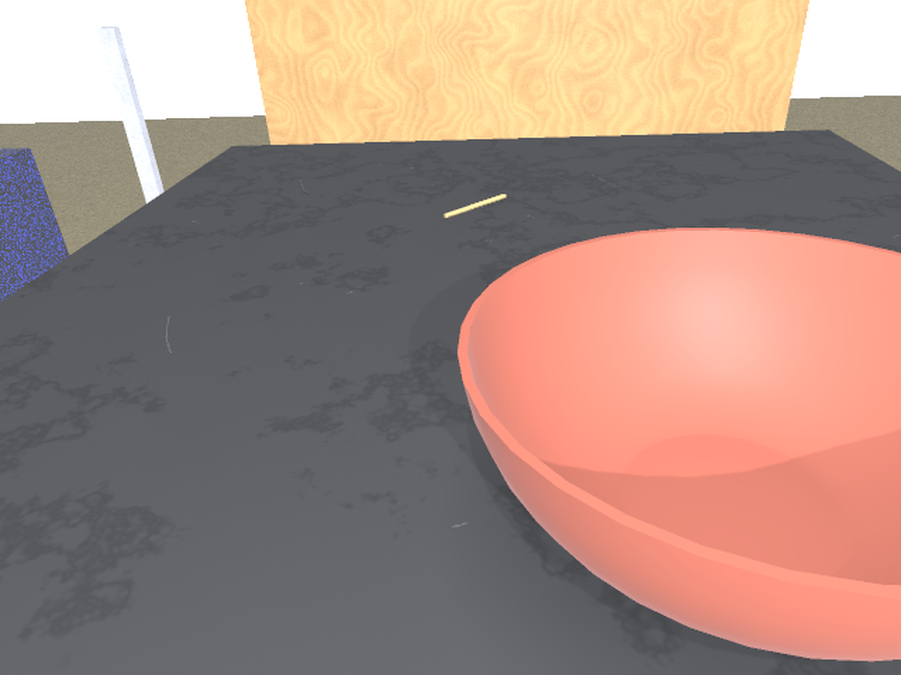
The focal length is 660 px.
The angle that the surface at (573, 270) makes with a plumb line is 11°.
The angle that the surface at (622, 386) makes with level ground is 40°.
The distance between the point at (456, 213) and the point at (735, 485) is 0.323 meters.
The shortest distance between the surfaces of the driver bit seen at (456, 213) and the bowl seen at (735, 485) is 0.242 meters.
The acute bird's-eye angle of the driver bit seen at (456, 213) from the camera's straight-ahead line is 51°.
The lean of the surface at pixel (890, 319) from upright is 21°.
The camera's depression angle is 30°.
